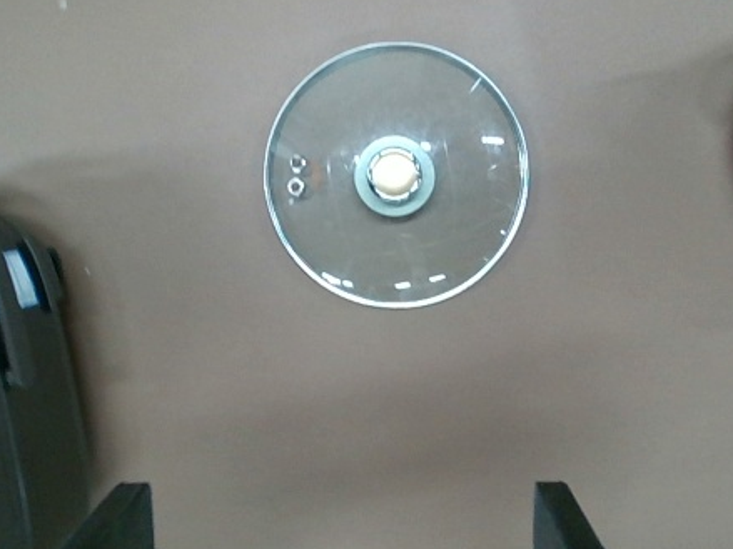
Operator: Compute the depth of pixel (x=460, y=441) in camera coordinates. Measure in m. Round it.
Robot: Roughly 0.61 m
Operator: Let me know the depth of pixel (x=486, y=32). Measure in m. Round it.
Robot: Roughly 0.58 m
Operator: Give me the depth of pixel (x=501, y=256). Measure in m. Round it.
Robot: Roughly 0.59 m
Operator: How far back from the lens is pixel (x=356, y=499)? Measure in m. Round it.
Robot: Roughly 0.62 m
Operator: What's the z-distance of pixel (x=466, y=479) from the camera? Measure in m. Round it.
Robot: Roughly 0.61 m
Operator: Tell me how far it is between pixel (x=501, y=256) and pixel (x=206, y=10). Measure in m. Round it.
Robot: Roughly 0.35 m
